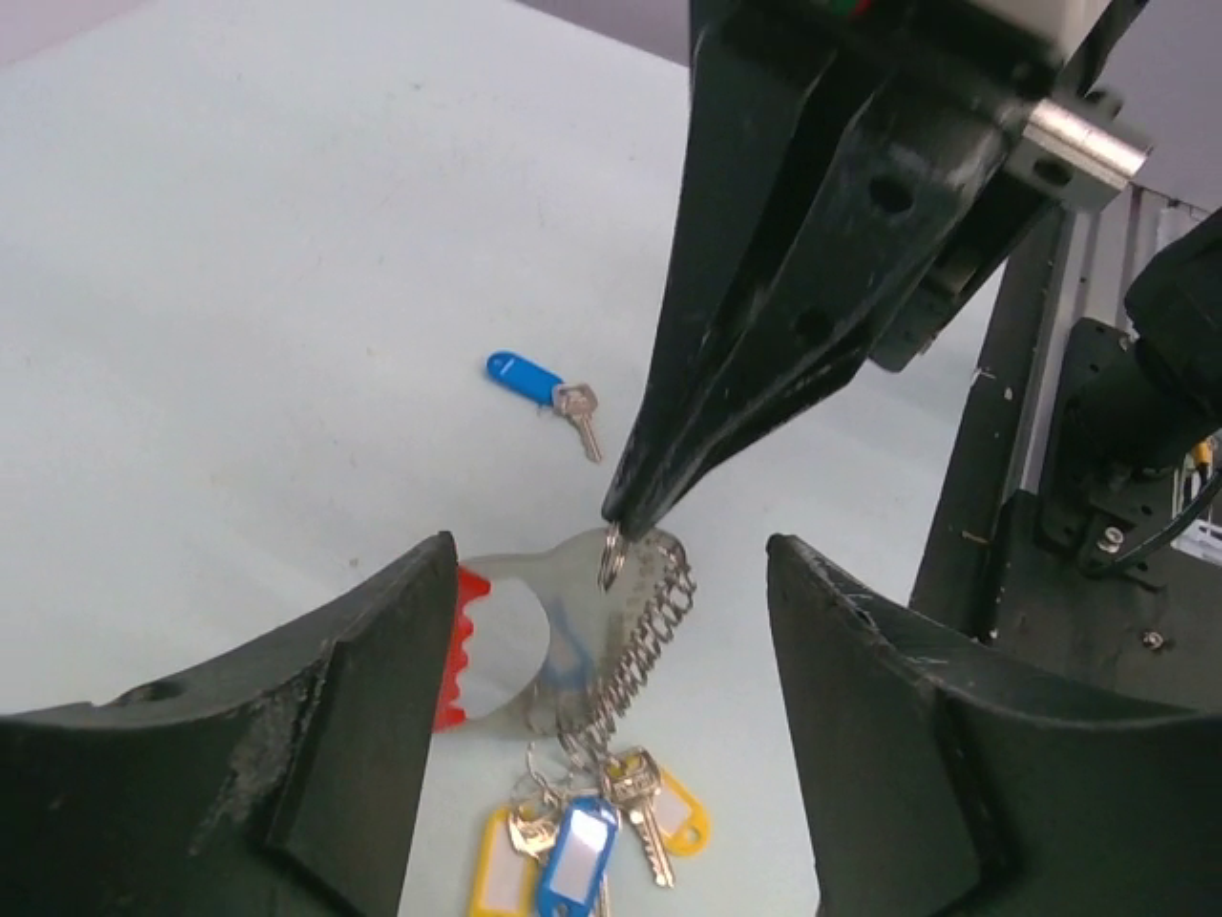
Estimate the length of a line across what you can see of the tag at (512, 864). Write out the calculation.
Physical size ≈ 2.3 cm
Edge pixels: (479, 861), (538, 867)
Apparent size = √((538 - 479)² + (867 - 861)²) = 59 px
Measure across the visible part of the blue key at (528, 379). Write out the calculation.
Physical size ≈ 4.1 cm
Edge pixels: (490, 359), (552, 392)
Apparent size = √((552 - 490)² + (392 - 359)²) = 70 px
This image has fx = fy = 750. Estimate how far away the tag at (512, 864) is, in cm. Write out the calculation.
Depth = focal length × physical size / apparent size = 750 × 2.3 / 59 = 29.2 cm
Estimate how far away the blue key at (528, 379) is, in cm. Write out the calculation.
Depth = focal length × physical size / apparent size = 750 × 4.1 / 70 = 43.9 cm
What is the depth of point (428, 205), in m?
0.498
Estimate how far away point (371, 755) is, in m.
0.097
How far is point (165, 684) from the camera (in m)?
0.078
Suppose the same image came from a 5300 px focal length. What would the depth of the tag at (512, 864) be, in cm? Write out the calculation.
Depth = focal length × physical size / apparent size = 5300 × 2.3 / 59 = 206.6 cm
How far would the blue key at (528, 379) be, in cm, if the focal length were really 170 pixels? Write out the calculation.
Depth = focal length × physical size / apparent size = 170 × 4.1 / 70 = 10.0 cm
